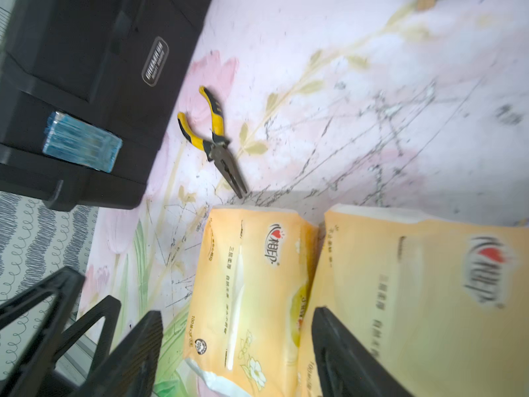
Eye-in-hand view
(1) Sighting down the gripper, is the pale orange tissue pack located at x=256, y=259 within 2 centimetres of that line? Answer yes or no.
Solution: No
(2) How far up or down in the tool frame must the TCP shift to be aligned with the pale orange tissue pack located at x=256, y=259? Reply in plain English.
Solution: For the arm to point straight at the pale orange tissue pack located at x=256, y=259, its up/down shift in the tool frame is 3.0 centimetres down.
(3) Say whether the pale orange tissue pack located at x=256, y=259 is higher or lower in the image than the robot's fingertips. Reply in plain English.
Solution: The pale orange tissue pack located at x=256, y=259 is higher in the image.
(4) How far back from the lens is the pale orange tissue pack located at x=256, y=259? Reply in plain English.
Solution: The camera is 17.0 centimetres from the pale orange tissue pack located at x=256, y=259.
